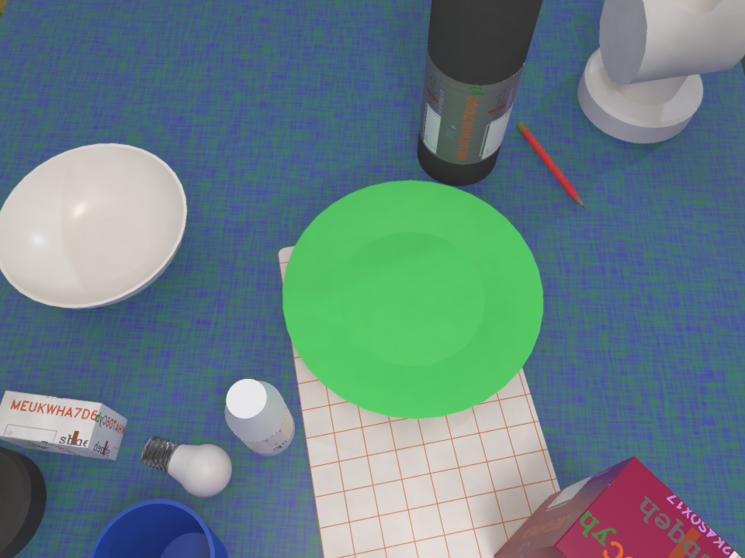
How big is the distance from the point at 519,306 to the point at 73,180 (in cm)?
46.6

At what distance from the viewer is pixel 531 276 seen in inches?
24.21

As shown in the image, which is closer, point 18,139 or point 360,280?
point 360,280

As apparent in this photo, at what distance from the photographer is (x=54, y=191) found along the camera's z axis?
0.644m

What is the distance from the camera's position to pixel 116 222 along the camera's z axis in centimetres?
66.1

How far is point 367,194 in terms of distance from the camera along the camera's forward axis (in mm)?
656

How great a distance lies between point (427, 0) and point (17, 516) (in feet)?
2.332

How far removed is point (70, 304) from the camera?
58.2 cm

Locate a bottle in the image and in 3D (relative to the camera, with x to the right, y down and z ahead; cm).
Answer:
(259, 417), at (-8.5, 10.4, 47.6)

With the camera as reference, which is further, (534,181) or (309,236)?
(534,181)

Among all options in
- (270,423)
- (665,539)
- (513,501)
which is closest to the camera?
(665,539)

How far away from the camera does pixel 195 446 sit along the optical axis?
0.537 meters

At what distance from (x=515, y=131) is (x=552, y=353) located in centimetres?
26.2

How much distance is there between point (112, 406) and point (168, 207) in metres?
0.203

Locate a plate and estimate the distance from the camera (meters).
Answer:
(413,299), 0.620 meters

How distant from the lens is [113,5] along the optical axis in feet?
2.625

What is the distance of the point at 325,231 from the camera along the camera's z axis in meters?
0.640

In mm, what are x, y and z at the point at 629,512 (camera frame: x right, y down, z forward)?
(143, 130, 353)

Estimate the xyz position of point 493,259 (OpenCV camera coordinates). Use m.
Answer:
(0.121, -0.020, 0.632)
